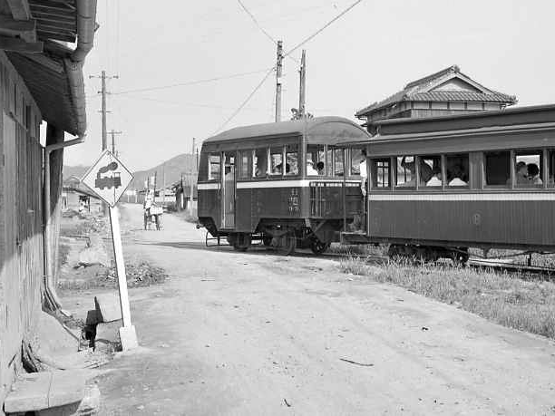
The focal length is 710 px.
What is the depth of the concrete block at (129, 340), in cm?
833.6
